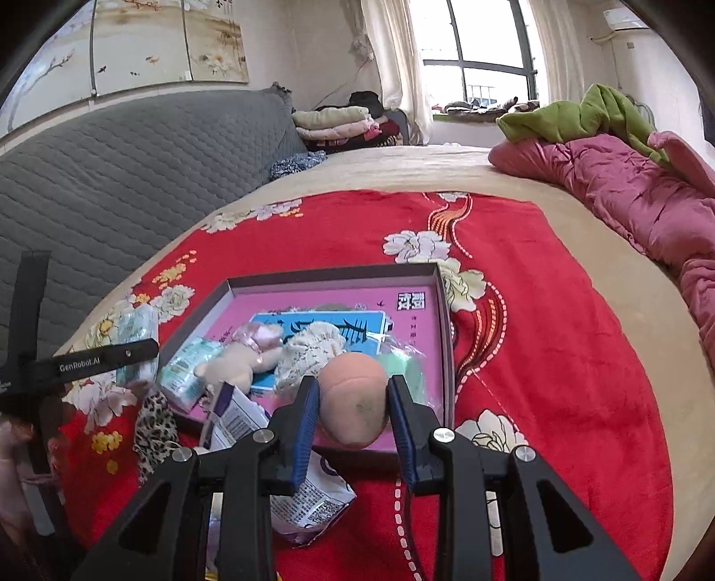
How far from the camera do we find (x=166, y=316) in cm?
36.1

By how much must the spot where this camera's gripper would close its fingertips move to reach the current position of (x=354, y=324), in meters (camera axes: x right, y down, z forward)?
(-0.002, -0.024, 0.162)

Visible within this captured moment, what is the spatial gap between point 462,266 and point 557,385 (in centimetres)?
20.0

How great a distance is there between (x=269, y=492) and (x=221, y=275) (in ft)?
1.461

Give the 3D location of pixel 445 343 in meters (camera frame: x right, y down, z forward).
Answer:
(0.078, 0.026, 0.227)

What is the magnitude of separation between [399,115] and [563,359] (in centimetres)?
257.0

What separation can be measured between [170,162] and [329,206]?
2.109ft

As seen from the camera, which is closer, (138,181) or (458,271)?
(458,271)

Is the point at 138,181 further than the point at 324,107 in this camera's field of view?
No

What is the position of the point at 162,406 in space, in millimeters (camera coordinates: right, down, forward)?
(-157, 77, 175)

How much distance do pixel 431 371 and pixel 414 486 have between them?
6.53 inches

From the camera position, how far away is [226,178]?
0.952 m

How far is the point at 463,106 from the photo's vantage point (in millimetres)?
2078

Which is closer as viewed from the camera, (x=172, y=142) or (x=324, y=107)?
(x=172, y=142)

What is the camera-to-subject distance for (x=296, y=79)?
5.639 feet

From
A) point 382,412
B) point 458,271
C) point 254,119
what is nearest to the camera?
point 382,412

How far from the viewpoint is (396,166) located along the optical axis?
96.5 cm

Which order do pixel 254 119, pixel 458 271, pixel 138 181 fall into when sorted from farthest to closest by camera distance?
pixel 254 119, pixel 138 181, pixel 458 271

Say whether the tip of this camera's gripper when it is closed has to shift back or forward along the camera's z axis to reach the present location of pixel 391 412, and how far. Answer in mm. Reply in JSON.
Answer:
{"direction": "back", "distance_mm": 29}

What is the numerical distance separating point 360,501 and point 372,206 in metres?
0.527

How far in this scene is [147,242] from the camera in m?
0.625

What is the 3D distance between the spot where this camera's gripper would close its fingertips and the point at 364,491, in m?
0.086

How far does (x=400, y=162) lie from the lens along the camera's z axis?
105.1 cm

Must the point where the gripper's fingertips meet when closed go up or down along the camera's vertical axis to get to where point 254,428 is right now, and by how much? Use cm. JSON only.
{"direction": "down", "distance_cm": 3.0}

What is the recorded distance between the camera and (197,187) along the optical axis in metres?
0.809

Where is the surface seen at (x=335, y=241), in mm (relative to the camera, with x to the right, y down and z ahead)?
(-33, -122, 457)

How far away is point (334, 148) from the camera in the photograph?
159.9 centimetres
